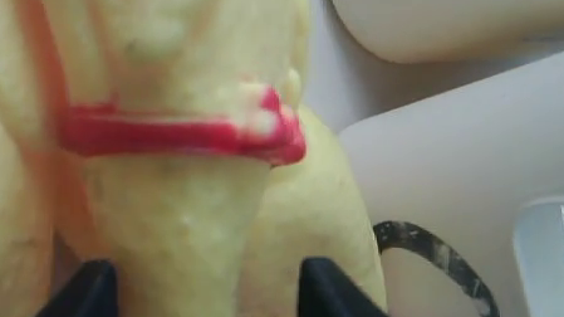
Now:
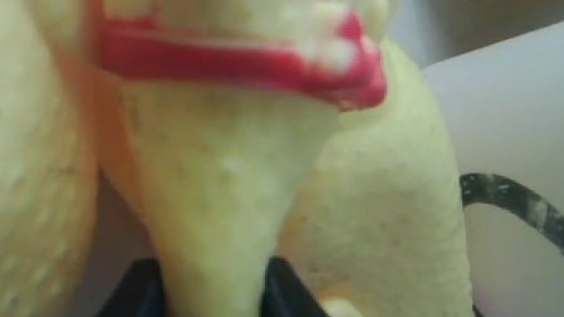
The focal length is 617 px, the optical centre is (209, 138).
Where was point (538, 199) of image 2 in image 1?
[441, 243]
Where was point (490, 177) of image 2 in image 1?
[402, 225]
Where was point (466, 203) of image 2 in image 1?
[383, 247]
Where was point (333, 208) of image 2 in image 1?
[258, 253]
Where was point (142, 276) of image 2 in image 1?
on the gripper
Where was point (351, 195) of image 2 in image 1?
[273, 242]
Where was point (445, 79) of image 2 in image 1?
[364, 136]
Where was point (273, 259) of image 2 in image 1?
on the gripper
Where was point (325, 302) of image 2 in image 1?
out of view
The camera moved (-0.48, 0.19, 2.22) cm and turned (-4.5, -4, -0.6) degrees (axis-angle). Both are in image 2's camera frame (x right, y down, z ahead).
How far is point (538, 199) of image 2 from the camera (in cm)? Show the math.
Same point in image 1: (441, 243)
Lens distortion: small
Without the rotation = (441, 243) rotated by (4.5, 4, 0.6) degrees = (488, 199)
Parallax in x = 488 - 538 = -50 px
Pixels from centre = 488 - 209 = 279 px
Depth = (focal length * move right - pixels from centre * move ahead) / parallax = (617 * (-0.48) - 279 * 2.22) / (-50) = (-296.16 - 619.38) / (-50) = -915.54 / (-50) = 18.3 cm
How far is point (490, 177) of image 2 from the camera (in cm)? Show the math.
Same point in image 1: (402, 225)
Lens distortion: small
Without the rotation = (402, 225) rotated by (4.5, 4, 0.6) degrees = (448, 180)
Parallax in x = 448 - 490 = -42 px
Pixels from centre = 448 - 209 = 239 px
Depth = (focal length * move right - pixels from centre * move ahead) / parallax = (617 * (-0.48) - 239 * 2.22) / (-42) = (-296.16 - 530.58) / (-42) = -826.74 / (-42) = 19.7 cm
